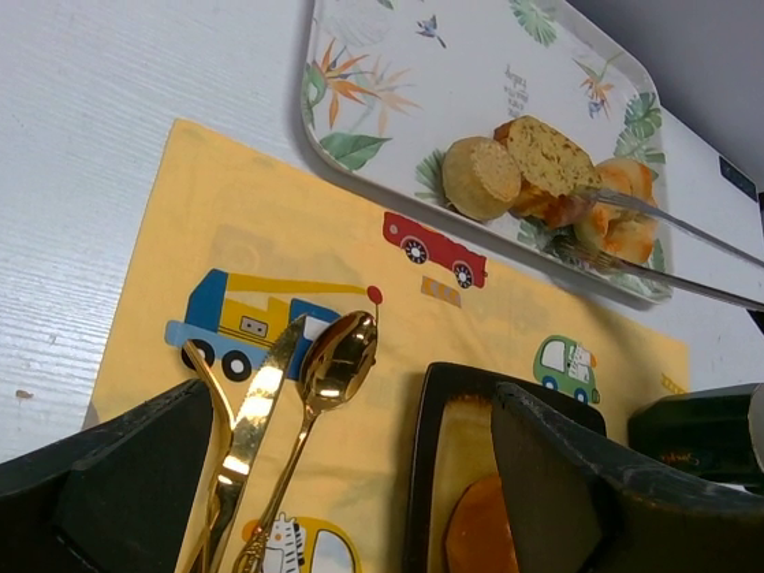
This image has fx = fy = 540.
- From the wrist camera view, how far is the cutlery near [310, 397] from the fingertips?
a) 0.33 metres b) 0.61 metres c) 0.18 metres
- c
